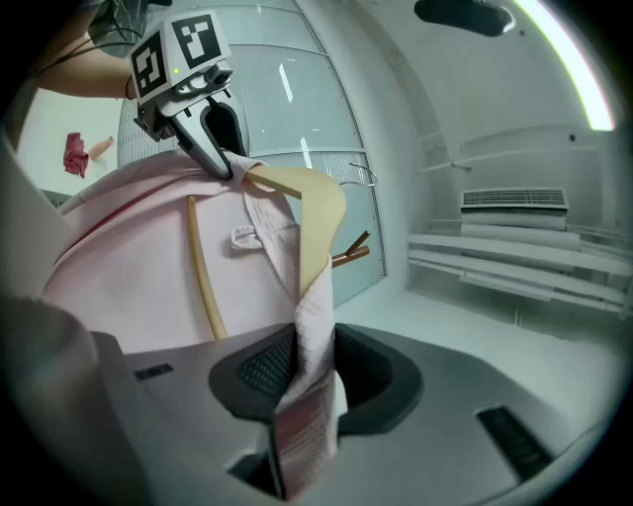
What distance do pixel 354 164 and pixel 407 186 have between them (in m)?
0.616

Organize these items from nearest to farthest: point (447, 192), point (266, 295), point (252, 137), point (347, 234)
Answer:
point (266, 295)
point (252, 137)
point (347, 234)
point (447, 192)

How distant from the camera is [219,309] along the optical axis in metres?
0.120

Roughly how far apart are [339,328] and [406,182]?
150.6 centimetres

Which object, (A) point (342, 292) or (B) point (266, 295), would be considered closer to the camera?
(B) point (266, 295)

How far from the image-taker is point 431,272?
1.210 meters

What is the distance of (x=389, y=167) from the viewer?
3.473 feet

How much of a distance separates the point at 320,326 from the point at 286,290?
46mm

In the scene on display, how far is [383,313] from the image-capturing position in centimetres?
115.6

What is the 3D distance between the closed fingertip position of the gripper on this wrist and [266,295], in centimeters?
4.5

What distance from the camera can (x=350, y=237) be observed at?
1.013m

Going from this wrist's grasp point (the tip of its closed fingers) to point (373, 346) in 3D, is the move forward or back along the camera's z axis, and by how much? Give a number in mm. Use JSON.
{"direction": "back", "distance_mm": 39}

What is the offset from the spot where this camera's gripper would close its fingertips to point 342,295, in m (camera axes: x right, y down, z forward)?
(0.195, 0.258, 0.942)

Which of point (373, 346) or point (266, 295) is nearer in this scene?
point (373, 346)

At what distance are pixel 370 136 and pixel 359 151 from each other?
0.203 m

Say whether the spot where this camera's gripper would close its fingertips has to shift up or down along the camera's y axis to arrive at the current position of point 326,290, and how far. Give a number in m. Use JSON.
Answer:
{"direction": "up", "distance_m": 0.025}

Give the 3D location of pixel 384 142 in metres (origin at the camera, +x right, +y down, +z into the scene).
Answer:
(0.559, -0.915, 1.010)

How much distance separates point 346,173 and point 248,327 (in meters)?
1.040

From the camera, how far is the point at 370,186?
3.321 feet

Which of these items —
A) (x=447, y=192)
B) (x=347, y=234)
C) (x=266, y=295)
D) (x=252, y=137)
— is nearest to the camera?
(x=266, y=295)

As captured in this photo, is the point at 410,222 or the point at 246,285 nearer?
the point at 246,285

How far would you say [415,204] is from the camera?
125.0 centimetres

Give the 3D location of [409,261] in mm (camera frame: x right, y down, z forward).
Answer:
(898, 80, 1304)

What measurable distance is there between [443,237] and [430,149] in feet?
3.376

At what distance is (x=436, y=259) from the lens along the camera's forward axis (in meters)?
1.069

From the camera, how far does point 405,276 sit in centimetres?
132.3

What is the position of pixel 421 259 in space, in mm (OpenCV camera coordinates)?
(954, 57, 1194)
